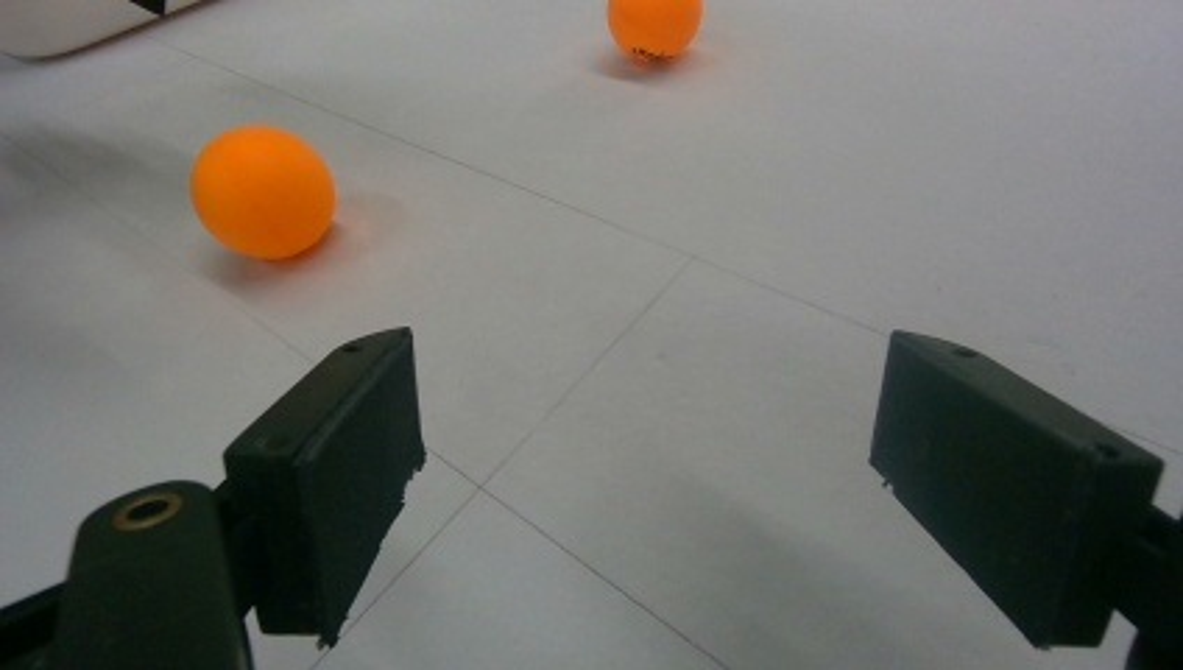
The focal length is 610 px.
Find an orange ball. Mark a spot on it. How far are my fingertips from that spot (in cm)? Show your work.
Where the fingertips would meet: at (638, 381), depth ≈ 11.2 cm
Orange ball: at (260, 180), depth ≈ 17.1 cm
Ahead = object depth − fingertip depth = 17.1 − 11.2 = 5.9 cm
Right of the fingertips ≈ -10.2 cm
Down from the fingertips ≈ -5.3 cm
Total distance = √(ahead² + right² + down²) = √(5.9² + (-10.2)² + (-5.3)²) = 12.9 cm
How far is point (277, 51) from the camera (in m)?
0.309
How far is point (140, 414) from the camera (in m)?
0.159
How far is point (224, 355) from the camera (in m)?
0.171
